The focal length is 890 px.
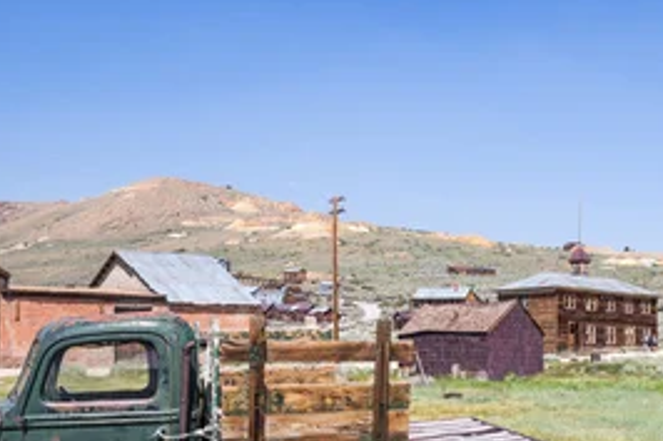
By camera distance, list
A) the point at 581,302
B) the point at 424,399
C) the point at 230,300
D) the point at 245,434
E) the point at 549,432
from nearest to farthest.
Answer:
1. the point at 245,434
2. the point at 549,432
3. the point at 424,399
4. the point at 230,300
5. the point at 581,302

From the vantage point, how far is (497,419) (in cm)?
2134

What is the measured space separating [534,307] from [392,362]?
180 feet

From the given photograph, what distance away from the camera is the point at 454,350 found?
4162cm

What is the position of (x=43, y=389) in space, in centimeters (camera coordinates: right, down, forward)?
(-212, 129, 694)

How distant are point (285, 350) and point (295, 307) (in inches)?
2744

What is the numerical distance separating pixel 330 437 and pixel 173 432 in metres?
1.20

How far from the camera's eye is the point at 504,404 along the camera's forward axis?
2532 centimetres

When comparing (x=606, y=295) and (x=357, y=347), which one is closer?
(x=357, y=347)

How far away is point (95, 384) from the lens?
743 centimetres

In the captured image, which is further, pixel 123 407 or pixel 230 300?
pixel 230 300

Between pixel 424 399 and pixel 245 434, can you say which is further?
pixel 424 399

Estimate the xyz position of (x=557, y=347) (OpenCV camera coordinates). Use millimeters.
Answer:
(15293, 8630, 58393)

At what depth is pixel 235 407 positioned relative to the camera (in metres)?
6.87

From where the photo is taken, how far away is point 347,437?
7.10 metres

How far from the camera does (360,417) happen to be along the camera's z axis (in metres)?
7.15

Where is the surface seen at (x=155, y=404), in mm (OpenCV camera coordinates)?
(-1324, 1426, 6963)

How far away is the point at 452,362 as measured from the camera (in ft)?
137

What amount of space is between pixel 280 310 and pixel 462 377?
35635mm

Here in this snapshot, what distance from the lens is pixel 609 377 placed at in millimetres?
38619

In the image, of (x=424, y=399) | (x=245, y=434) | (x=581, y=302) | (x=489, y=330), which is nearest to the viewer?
(x=245, y=434)

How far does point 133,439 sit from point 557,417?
17001 mm

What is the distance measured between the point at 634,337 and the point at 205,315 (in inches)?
1292
